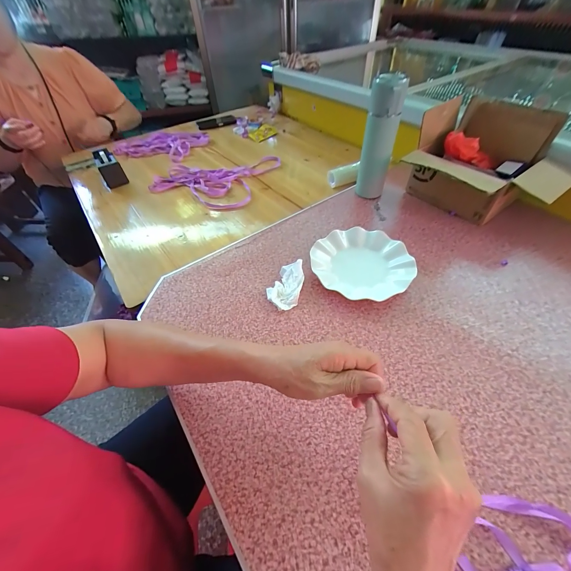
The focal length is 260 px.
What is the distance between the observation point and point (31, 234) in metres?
1.757

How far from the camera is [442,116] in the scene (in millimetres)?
554

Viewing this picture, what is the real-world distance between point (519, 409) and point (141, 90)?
282.0 cm

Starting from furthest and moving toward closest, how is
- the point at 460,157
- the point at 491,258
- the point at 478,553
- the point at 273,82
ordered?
1. the point at 273,82
2. the point at 460,157
3. the point at 491,258
4. the point at 478,553

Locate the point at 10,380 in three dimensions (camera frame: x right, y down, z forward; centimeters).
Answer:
(-23.1, 8.0, 22.0)

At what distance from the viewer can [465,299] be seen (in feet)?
1.477

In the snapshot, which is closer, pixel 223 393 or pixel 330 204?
pixel 223 393

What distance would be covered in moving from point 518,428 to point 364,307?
0.242 m

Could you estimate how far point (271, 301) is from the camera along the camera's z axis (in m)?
0.460

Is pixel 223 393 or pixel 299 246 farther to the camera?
pixel 299 246

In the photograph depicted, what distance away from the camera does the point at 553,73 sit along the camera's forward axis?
123.1cm

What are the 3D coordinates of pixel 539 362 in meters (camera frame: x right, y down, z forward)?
(0.361, 0.109, 0.373)

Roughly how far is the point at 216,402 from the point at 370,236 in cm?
41.6

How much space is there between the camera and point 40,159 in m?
1.027

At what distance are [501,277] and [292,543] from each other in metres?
0.517

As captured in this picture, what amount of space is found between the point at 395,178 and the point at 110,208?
908 mm

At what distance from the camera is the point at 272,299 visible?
0.459 metres

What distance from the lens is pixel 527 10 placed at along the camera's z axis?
3.814 ft

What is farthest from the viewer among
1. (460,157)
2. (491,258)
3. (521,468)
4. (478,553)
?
(460,157)

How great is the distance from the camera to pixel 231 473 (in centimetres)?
30.8

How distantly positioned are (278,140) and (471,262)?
81.0 cm

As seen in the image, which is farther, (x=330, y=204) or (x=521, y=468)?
(x=330, y=204)

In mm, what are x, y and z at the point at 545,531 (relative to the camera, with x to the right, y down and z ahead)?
(264, 249, 265)
